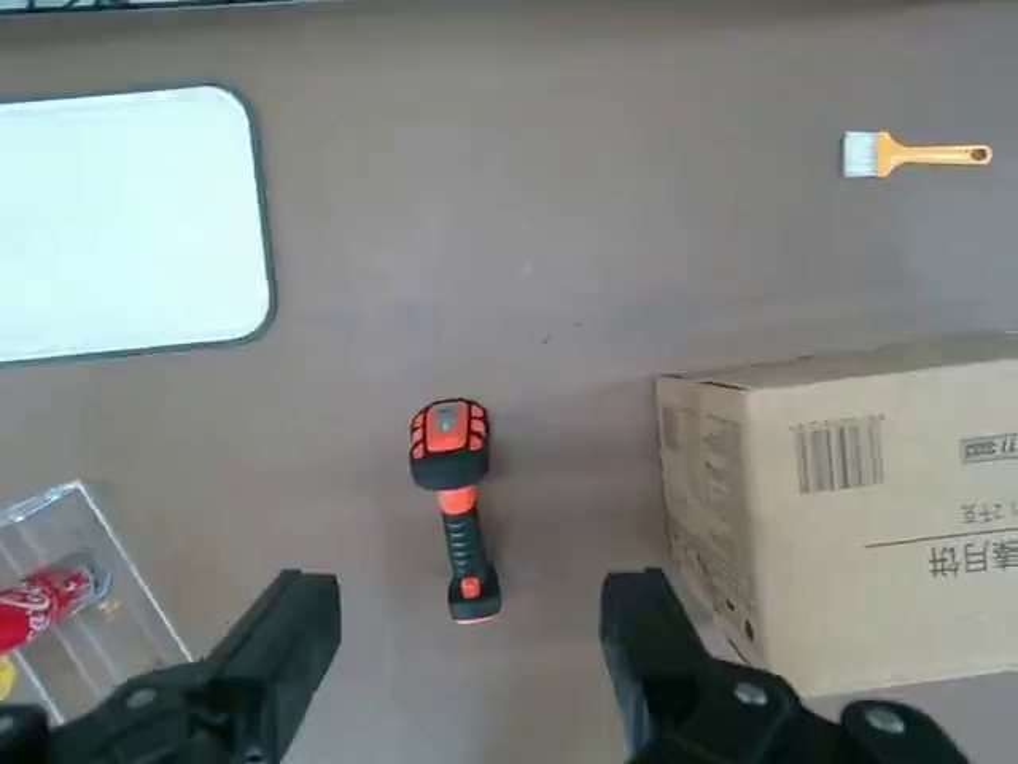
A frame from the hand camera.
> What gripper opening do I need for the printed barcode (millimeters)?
52 mm.
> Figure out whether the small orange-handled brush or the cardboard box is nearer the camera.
The cardboard box.
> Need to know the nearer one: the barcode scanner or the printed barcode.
The printed barcode.
